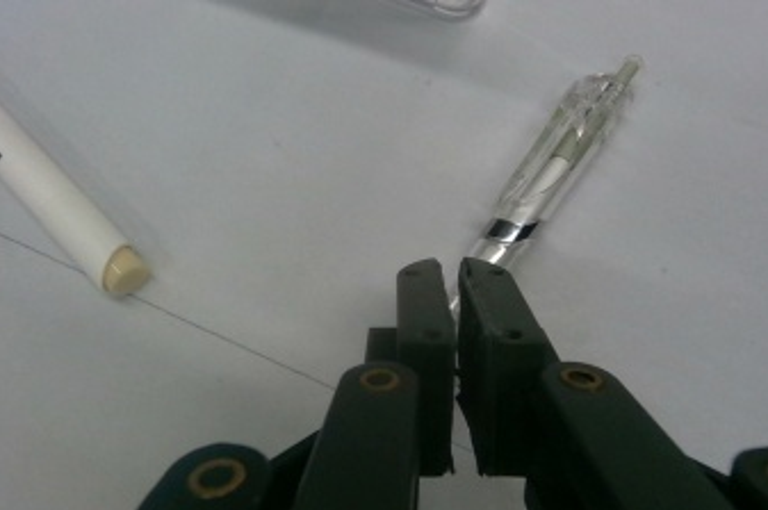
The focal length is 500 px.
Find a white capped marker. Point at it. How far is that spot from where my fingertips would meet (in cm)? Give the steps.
Where the fingertips would meet: at (443, 301), depth ≈ 11.2 cm
White capped marker: at (30, 171), depth ≈ 12.5 cm
Ahead = object depth − fingertip depth = 12.5 − 11.2 = 1.3 cm
Right of the fingertips ≈ -10.4 cm
Down from the fingertips ≈ -3.2 cm
Straight-line distance = √(ahead² + right² + down²) = √(1.3² + (-10.4)² + (-3.2)²) = 11.0 cm
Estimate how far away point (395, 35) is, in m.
0.145
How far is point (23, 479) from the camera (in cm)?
11.9
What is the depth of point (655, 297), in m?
0.125
